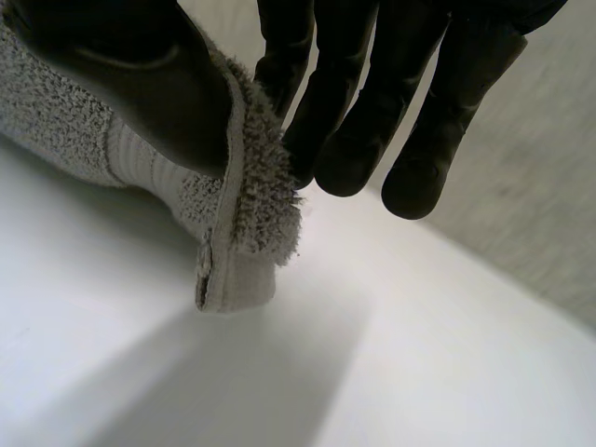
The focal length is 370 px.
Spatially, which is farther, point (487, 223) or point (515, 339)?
point (487, 223)

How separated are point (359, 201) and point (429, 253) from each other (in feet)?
0.38

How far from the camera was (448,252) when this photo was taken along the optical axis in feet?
1.70

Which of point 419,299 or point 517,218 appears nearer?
point 419,299

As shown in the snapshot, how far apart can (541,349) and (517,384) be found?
99 mm

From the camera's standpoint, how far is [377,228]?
472mm

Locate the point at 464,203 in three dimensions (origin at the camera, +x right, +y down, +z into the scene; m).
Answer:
(0.258, -0.026, 0.556)

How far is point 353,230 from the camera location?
1.419ft

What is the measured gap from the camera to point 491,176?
53.2 cm

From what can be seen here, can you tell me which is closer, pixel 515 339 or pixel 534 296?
pixel 515 339

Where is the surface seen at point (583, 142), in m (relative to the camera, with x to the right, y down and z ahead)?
(0.379, -0.103, 0.477)

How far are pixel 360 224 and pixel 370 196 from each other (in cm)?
11.2

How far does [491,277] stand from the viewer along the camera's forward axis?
514 mm

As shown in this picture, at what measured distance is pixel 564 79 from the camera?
46.9 cm

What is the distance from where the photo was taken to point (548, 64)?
0.47m

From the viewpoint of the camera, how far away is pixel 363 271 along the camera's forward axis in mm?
372

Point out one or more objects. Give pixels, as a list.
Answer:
- towel [237,242]

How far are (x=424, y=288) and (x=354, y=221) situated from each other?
11.4 centimetres
